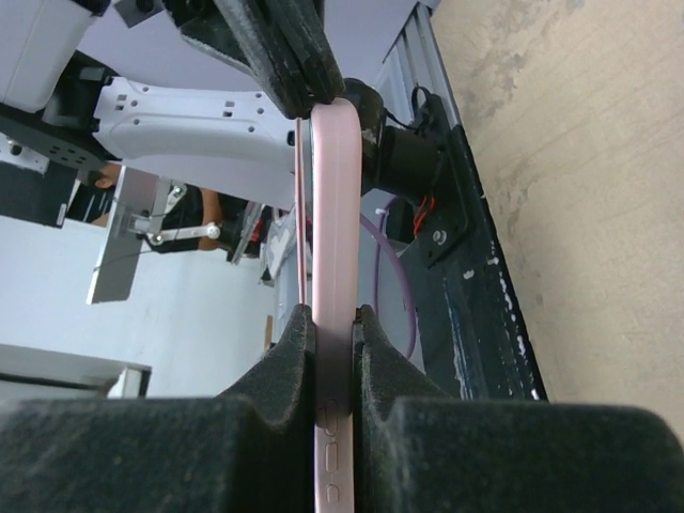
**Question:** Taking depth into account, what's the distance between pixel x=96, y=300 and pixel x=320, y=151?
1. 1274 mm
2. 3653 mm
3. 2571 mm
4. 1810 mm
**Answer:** 1

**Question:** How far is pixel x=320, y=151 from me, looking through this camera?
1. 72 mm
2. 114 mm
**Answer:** 2

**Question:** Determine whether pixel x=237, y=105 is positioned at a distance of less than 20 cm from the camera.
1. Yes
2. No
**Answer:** 2

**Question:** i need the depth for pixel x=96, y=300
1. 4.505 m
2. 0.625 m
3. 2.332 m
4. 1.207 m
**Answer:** 4

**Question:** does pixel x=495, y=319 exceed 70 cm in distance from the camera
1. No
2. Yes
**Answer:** 1

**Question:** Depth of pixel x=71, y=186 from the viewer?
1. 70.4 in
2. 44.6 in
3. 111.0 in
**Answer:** 2

